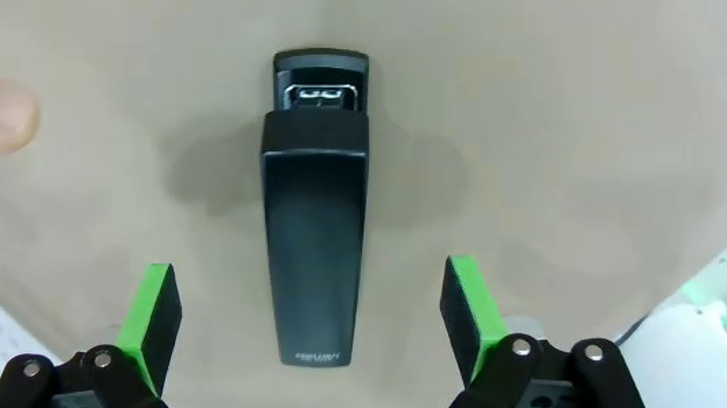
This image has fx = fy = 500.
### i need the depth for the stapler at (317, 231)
13.6 cm

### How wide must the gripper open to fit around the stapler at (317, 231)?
2.7 cm

